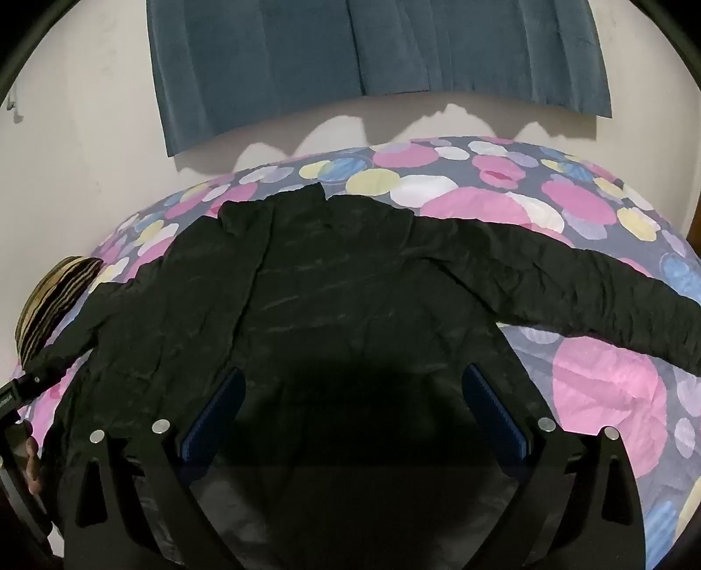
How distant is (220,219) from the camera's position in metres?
0.414

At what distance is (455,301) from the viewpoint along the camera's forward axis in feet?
0.716

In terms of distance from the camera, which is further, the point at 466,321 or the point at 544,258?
the point at 544,258

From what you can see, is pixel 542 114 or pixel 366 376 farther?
pixel 542 114

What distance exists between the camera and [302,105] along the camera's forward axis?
0.568 meters

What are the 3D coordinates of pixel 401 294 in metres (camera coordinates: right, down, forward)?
(0.041, 0.000, 0.237)

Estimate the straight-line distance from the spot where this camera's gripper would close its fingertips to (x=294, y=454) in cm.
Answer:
7.2

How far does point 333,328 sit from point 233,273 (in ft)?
0.561

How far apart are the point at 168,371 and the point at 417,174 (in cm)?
48.7

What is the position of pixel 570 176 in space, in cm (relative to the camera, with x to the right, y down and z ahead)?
(49.1, -26.9, 42.2)

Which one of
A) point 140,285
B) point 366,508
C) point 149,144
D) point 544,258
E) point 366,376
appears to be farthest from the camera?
point 149,144

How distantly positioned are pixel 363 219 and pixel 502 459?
311 millimetres

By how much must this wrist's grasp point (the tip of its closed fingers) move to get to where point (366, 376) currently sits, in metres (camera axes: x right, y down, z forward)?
(0.007, 0.020, 0.051)

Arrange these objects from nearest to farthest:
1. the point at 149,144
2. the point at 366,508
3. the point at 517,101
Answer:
the point at 366,508 → the point at 517,101 → the point at 149,144

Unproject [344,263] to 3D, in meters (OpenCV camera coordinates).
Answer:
(-0.012, -0.033, 0.290)

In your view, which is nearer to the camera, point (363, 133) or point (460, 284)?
point (460, 284)

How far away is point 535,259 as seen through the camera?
9.11 inches

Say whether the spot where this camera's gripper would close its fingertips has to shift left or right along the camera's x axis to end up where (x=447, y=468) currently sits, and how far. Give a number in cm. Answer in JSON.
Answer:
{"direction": "right", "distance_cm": 5.1}

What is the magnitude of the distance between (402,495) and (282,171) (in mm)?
645

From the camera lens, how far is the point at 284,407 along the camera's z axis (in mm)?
168

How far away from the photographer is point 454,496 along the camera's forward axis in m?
0.108

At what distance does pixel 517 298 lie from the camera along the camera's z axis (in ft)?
0.665

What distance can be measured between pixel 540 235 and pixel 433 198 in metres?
0.182

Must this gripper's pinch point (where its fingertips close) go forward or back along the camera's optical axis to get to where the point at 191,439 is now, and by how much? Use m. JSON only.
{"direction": "back", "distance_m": 0.069}

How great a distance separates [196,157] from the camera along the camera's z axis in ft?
2.403

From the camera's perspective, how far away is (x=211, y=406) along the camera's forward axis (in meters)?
0.077

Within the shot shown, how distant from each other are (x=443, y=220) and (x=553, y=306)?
0.571 feet
